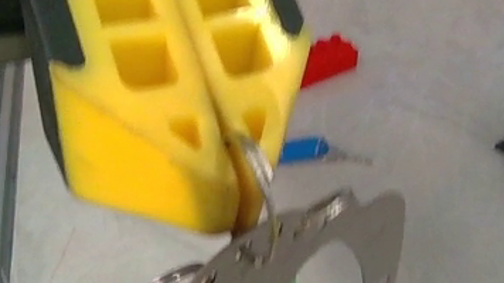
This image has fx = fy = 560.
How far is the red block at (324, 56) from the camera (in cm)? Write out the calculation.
Real size ≈ 3.4 cm
Edges: (318, 39), (332, 75)
Size in pixels = √((332 - 318)² + (75 - 39)²) = 39 px
Depth = focal length · real size / size in pixels = 560 · 3.4 / 39 = 48.8 cm
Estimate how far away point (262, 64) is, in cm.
10.9
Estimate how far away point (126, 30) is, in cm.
9.8
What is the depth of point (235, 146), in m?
0.096
